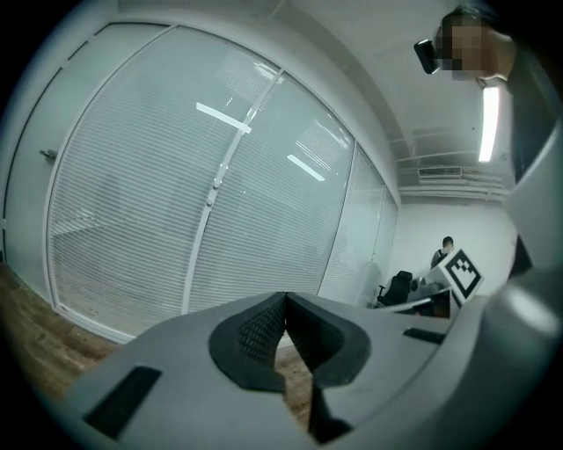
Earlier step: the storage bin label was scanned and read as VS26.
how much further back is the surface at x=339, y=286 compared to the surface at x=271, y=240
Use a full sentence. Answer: Relative to the camera, the surface at x=339, y=286 is deeper than the surface at x=271, y=240 by 0.57 m.
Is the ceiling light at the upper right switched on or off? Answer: Switched on
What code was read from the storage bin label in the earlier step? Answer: VS26
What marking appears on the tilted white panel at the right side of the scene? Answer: It bears a black-and-white square fiducial marker pattern.
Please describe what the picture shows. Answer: A fisheye view past a gripper shows an indoor space with a glass partition on the left, a person close by at the upper right, and another person near a dark office chair in the background.
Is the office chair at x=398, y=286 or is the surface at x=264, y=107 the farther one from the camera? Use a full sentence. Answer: Comparing the office chair at x=398, y=286 with the surface at x=264, y=107, the object at greater depth is the office chair at x=398, y=286.
